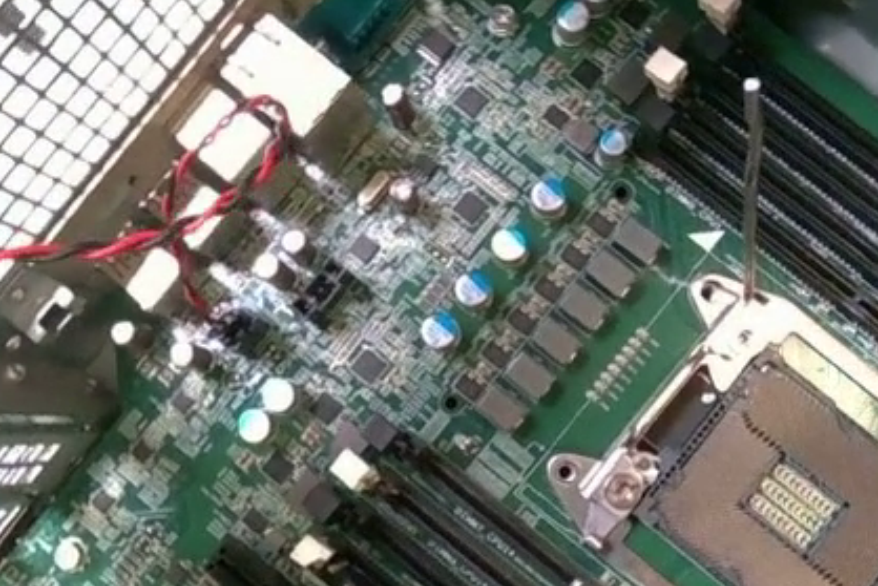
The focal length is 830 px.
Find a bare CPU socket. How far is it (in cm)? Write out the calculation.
Pixel: (797, 503)
Endpoints: (730, 585), (860, 428)
Span in pixels = sqrt((860 - 730)^2 + (585 - 428)^2) = 204 px
Real span ≈ 4.9 cm
Depth = focal length * real span / span in pixels = 830 * 4.9 / 204 = 19.9 cm
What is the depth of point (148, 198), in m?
0.190
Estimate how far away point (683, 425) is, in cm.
20.1
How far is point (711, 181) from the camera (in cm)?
19.8
